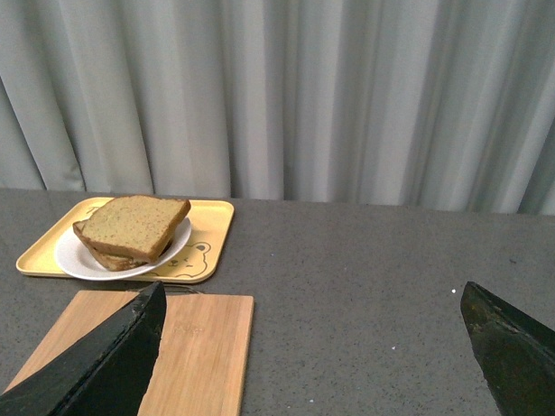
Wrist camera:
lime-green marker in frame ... false
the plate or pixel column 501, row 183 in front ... the plate
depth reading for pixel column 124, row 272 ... 50.2cm
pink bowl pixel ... no pink bowl visible
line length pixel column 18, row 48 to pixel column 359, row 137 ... 61.4cm
